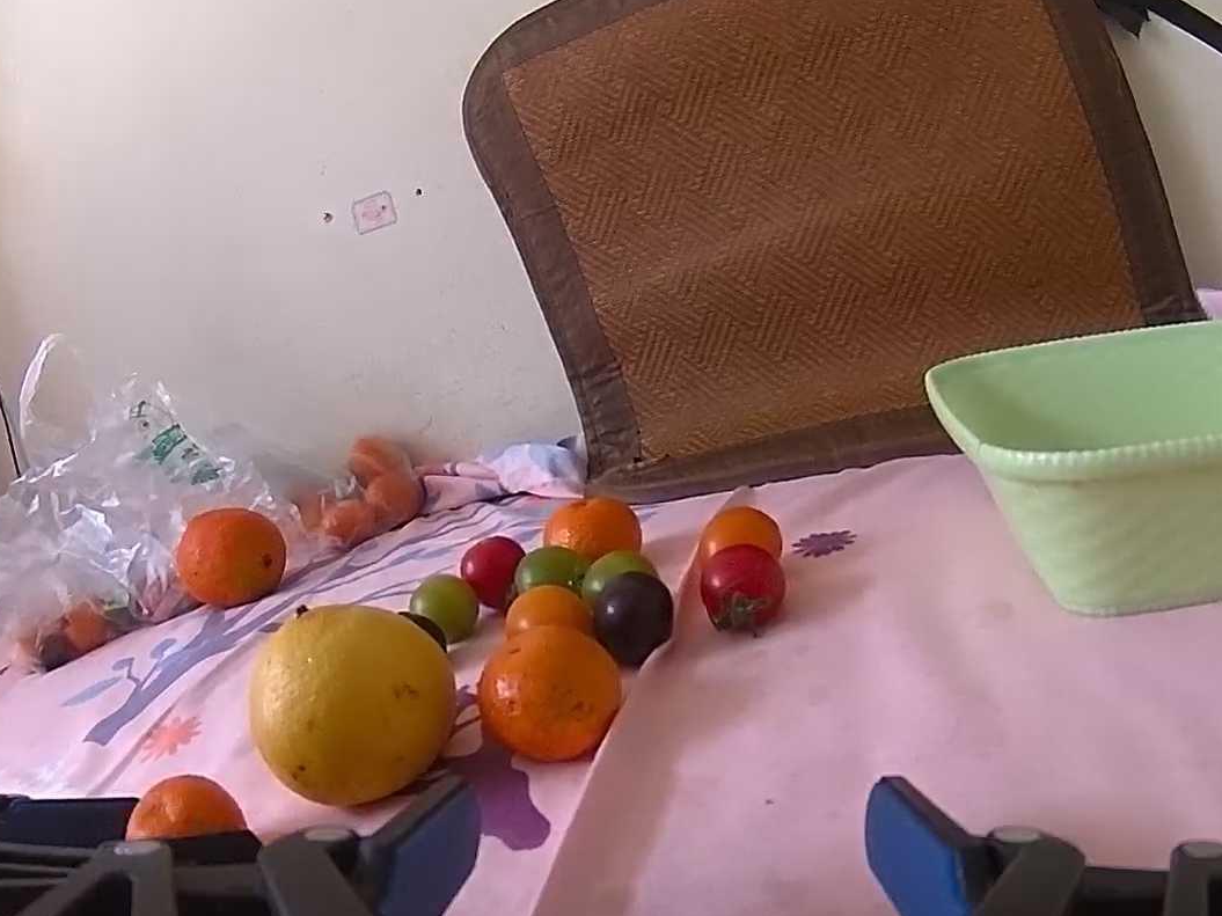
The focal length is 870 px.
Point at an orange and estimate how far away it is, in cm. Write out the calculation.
Position in the image: (549, 695)
Edges: (485, 663), (610, 722)
Size in pixels = √((610 − 485)² + (722 − 663)²) = 138 px
Real size ≈ 3.9 cm
Depth = focal length × real size / size in pixels = 870 × 3.9 / 138 = 24.6 cm
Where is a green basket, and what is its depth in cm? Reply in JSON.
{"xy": [1199, 460], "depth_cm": 18.7}
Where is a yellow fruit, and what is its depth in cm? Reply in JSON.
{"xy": [350, 689], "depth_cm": 22.8}
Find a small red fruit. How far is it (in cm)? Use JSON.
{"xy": [491, 564], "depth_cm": 35.4}
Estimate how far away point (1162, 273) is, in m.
0.424
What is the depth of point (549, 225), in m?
0.517
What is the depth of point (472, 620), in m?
0.343
